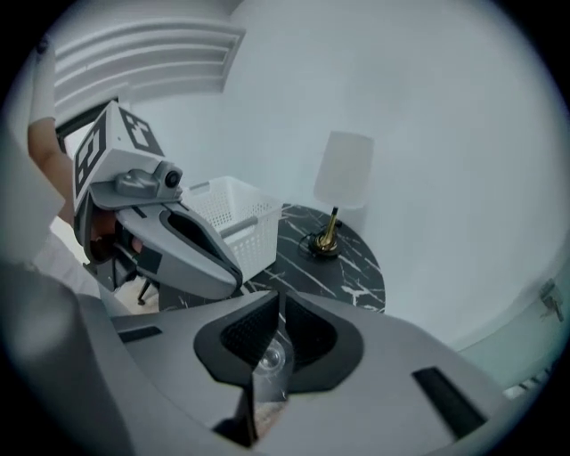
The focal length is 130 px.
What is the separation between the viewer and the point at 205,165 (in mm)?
1213

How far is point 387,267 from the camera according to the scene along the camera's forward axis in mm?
513

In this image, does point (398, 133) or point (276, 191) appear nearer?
point (398, 133)

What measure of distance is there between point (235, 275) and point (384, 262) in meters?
0.656

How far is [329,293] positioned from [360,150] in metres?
0.379

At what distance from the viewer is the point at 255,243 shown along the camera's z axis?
1.059 feet

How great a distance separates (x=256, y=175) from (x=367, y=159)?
34.47 inches

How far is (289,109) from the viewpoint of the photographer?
596 mm

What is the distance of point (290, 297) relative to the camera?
0.326ft

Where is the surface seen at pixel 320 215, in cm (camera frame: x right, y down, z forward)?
(18.0, -6.3, 69.9)

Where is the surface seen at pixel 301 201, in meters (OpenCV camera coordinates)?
(0.091, -0.150, 0.786)

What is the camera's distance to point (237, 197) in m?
0.505

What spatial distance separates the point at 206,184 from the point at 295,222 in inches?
16.42

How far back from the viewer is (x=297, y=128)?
2.023ft

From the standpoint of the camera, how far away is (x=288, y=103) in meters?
0.583

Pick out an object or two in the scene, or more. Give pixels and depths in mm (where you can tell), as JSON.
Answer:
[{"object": "clear glass cup", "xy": [270, 356]}, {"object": "black marble table", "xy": [329, 277], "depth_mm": 401}]

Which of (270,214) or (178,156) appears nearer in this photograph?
(270,214)

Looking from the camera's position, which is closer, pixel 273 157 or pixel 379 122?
pixel 379 122
